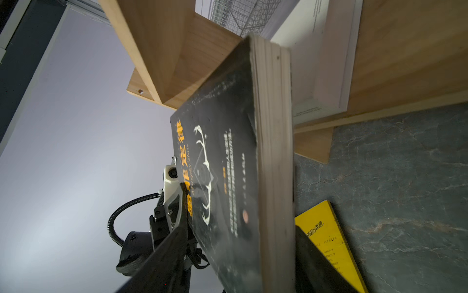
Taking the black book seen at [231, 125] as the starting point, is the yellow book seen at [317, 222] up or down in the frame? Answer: down
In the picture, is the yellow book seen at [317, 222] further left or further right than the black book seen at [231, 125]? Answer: right
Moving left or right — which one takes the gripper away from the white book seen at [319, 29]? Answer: left
